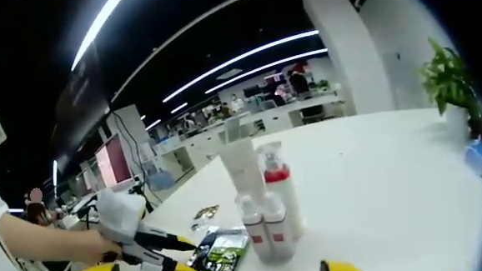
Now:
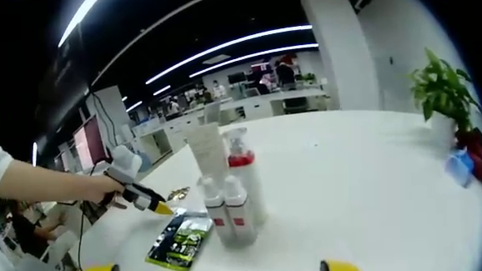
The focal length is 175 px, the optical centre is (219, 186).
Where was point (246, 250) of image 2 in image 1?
[285, 265]
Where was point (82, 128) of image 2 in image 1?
[104, 147]
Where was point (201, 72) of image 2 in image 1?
[216, 87]
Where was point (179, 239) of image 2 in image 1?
[214, 258]
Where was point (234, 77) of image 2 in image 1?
[250, 91]
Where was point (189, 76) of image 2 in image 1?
[205, 92]
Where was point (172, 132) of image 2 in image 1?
[193, 149]
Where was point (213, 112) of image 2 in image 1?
[233, 127]
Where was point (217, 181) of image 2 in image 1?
[255, 198]
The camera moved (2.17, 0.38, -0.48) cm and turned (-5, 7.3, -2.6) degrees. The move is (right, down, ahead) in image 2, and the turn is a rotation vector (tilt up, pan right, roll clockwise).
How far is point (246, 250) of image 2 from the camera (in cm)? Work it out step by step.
Match in image 1: (285, 265)
Lens distortion: too large to triangulate
Depth ~ 26.2 cm
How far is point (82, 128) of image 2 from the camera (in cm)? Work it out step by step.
Match in image 1: (104, 147)
Lens distortion: too large to triangulate
Depth ~ 63.0 cm
